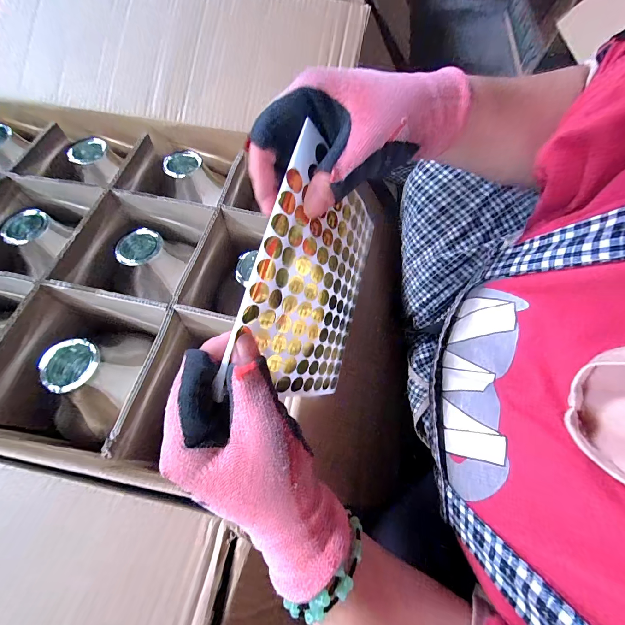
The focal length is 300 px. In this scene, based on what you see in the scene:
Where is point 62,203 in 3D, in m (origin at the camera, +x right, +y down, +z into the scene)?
(-0.350, -0.152, 0.424)

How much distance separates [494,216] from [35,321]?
0.524 meters

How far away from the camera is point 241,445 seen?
14.5 cm

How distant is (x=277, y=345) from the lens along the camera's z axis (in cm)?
19.1

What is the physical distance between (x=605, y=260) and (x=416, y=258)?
0.248m

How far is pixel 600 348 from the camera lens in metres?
0.170

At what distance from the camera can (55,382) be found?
27.9 centimetres

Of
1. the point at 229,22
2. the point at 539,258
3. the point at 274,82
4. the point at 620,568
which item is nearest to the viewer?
the point at 620,568

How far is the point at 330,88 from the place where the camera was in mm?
165

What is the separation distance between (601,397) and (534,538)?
8.6cm

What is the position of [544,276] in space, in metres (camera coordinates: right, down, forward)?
(0.150, -0.023, 0.196)

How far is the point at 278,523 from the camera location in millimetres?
150

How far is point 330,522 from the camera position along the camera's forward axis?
16.7 cm

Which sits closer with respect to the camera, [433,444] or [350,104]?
[350,104]

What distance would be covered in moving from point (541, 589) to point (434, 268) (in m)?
0.308

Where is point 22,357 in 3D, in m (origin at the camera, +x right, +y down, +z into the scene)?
(-0.298, 0.046, 0.312)

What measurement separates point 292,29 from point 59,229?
0.471 m

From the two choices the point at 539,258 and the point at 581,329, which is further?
the point at 539,258

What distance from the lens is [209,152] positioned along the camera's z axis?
0.474 m

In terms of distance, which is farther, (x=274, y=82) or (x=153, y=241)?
(x=274, y=82)

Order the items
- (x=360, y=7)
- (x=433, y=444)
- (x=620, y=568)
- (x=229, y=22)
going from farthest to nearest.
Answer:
(x=229, y=22) → (x=360, y=7) → (x=433, y=444) → (x=620, y=568)

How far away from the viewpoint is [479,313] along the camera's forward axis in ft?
0.752
